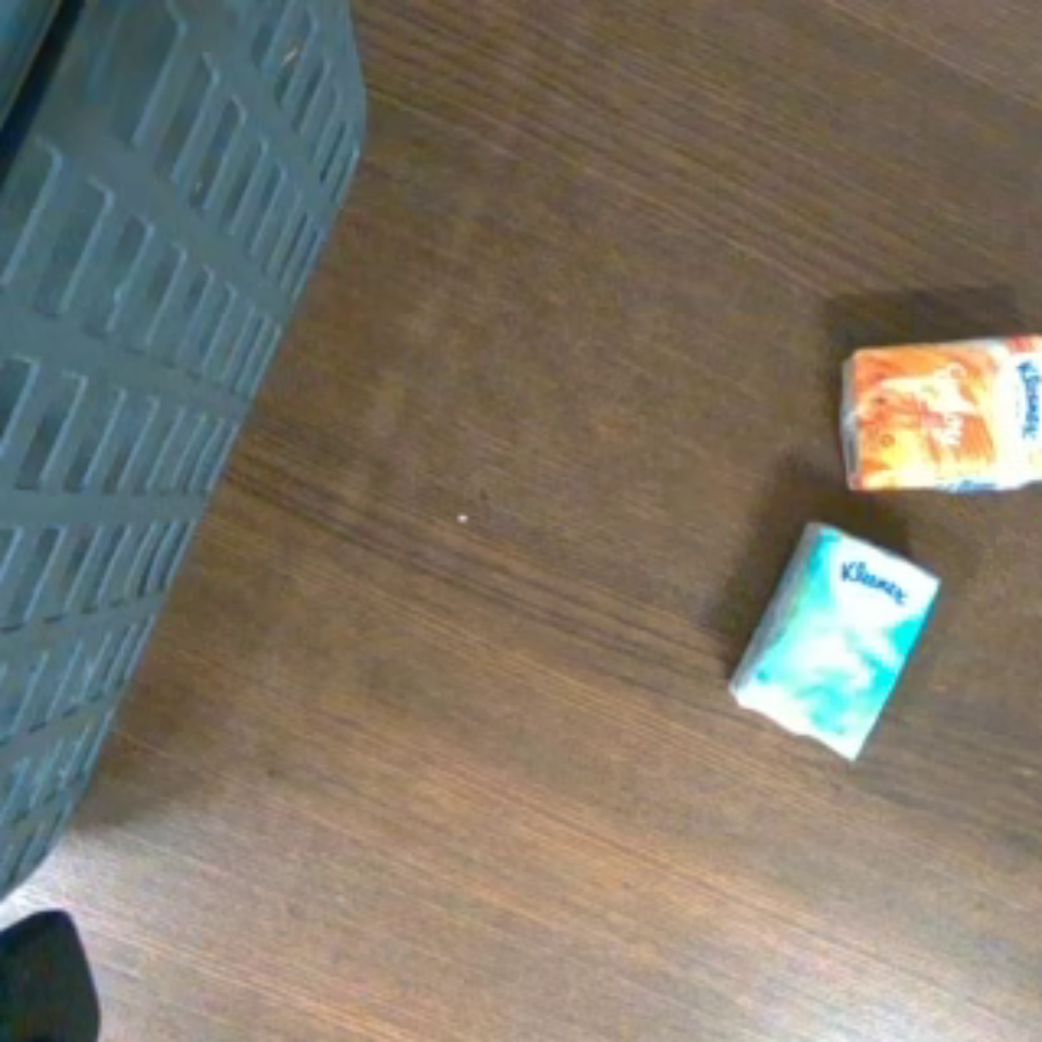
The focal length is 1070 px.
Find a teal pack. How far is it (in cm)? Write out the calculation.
Pixel: (834, 638)
Edges: (789, 730), (880, 549)
Apparent span = sqrt((880 - 789)**2 + (730 - 549)**2) = 203 px
Actual span ~ 7.5 cm
Distance = focal length * actual span / apparent span = 1070 * 7.5 / 203 = 39.5 cm
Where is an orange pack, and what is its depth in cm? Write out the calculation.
Pixel: (952, 403)
Edges: (943, 346), (952, 492)
Apparent span = sqrt((952 - 943)**2 + (492 - 346)**2) = 146 px
Actual span ~ 5.5 cm
Distance = focal length * actual span / apparent span = 1070 * 5.5 / 146 = 40.3 cm
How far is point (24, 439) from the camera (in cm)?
22.5
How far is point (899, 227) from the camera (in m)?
0.420
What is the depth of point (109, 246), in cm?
22.6
